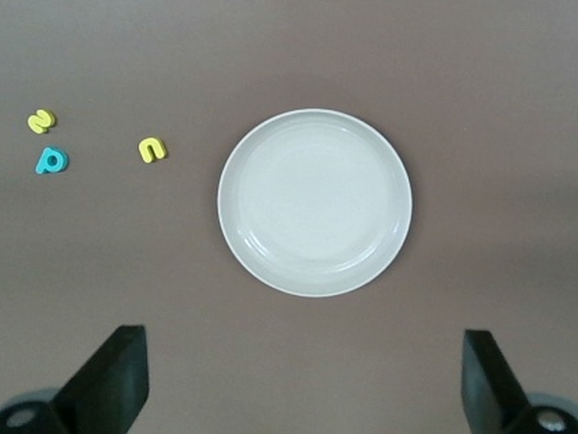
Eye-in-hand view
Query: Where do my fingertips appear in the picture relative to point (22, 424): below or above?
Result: above
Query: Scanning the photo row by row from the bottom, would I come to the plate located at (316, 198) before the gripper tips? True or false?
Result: false
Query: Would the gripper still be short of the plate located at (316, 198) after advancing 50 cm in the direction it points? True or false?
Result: false
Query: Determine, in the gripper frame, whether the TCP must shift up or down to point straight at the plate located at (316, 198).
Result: down
